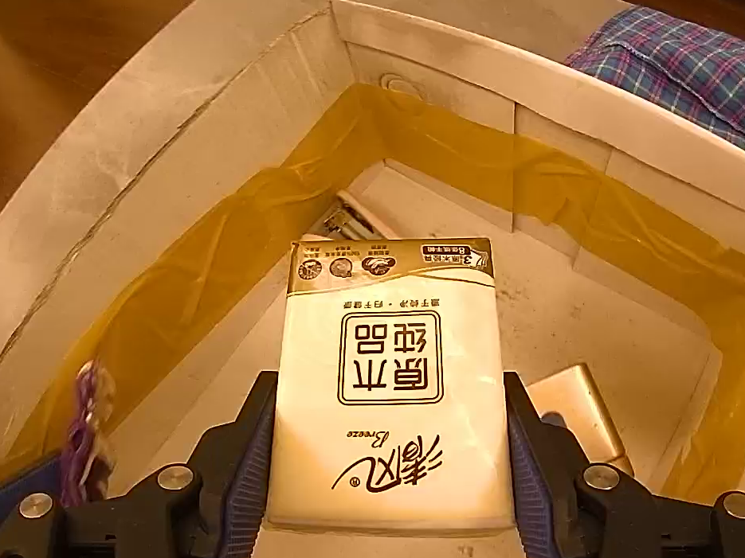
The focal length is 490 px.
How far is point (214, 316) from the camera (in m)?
0.234
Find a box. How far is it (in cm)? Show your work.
Pixel: (389, 433)
Edges: (277, 389), (502, 383)
Size in the image = √((502 − 277)² + (389 − 383)²) = 225 px
Physical size ≈ 4.9 cm
Distance = focal length × physical size / size in the image = 490 × 4.9 / 225 = 10.7 cm
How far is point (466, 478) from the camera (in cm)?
9.2
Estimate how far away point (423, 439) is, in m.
0.096
